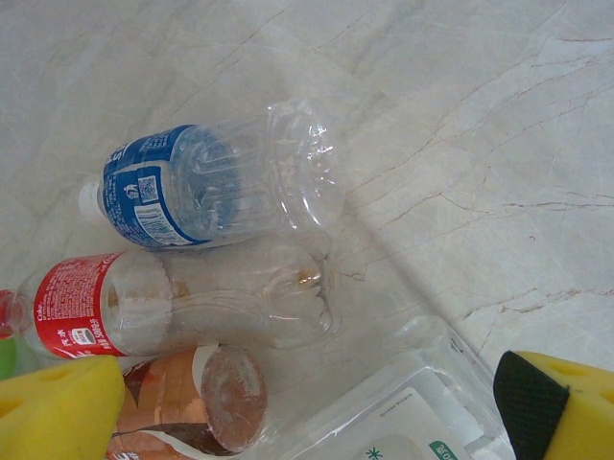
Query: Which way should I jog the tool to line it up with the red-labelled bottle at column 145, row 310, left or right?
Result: In this image, the red-labelled bottle at column 145, row 310 sits on the gripper's left.
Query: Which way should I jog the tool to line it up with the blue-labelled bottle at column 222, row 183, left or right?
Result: In this image, the blue-labelled bottle at column 222, row 183 sits on the gripper's left.
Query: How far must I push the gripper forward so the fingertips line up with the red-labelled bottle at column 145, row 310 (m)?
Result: The along-axis distance from the fingertips to the red-labelled bottle at column 145, row 310 works out to 0.093 m.
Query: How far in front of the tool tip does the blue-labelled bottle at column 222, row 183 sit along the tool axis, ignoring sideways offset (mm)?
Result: The along-axis distance from the fingertips to the blue-labelled bottle at column 222, row 183 works out to 94 mm.
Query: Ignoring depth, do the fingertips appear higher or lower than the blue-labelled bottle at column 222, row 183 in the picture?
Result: In the picture, the fingertips appear lower than the blue-labelled bottle at column 222, row 183.
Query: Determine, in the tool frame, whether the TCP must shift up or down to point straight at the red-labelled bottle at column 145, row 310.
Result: For pointing at the red-labelled bottle at column 145, row 310, the required vertical shift in the tool frame is down.
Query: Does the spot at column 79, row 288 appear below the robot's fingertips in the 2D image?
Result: No.
